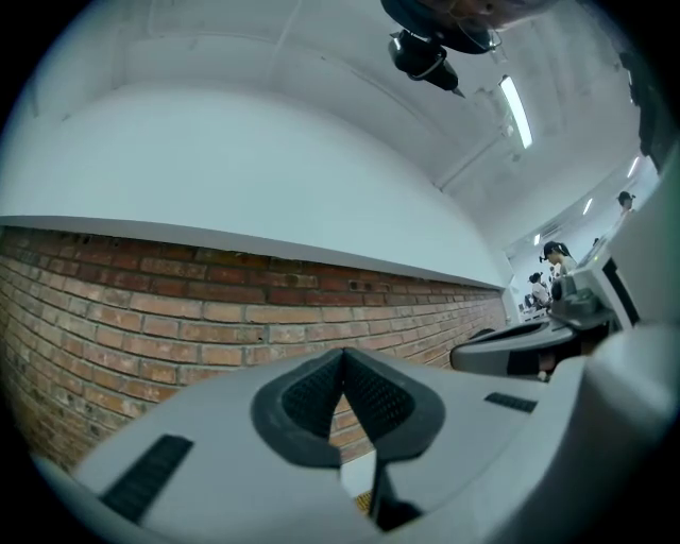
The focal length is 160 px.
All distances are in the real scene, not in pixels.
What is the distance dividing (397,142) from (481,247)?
185.2 cm

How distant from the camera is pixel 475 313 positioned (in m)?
1.155

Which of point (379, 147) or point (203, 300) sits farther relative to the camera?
point (379, 147)

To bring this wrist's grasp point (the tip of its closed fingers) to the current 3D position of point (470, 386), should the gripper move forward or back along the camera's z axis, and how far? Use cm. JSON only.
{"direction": "back", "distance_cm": 6.5}

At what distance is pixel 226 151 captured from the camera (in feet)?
1.406

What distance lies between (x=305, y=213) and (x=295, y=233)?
0.092 metres

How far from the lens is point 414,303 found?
780 millimetres

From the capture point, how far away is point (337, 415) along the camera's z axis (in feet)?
1.293

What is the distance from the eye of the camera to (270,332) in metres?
0.423

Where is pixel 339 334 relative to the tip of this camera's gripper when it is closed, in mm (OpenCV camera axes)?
(-12, 161, 412)

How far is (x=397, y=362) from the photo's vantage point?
0.079 meters

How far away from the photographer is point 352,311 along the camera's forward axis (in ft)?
1.910

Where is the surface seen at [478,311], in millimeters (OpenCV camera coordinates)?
(1308, 389, 1220)

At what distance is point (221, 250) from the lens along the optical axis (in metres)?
0.441

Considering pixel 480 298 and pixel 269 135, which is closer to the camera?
pixel 269 135

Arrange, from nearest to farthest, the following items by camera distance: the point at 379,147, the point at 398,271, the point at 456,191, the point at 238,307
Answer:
the point at 238,307 → the point at 398,271 → the point at 379,147 → the point at 456,191

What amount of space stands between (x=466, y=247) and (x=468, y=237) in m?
0.350

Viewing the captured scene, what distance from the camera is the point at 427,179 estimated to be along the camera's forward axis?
174.8 centimetres

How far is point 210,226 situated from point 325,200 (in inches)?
15.08

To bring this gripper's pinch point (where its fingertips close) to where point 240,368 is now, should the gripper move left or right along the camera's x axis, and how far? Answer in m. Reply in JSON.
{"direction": "left", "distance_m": 0.270}

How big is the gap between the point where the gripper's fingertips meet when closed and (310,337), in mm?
406

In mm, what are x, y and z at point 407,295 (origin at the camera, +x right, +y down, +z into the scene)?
(339, 127, 773)

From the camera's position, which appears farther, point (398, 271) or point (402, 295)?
point (402, 295)

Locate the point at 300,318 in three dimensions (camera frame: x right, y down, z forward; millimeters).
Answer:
(-126, 148, 483)

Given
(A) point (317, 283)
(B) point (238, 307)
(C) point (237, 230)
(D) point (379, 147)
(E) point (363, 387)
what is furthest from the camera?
(D) point (379, 147)

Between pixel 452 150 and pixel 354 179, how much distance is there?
2.040 m

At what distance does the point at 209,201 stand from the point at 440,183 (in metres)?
2.401
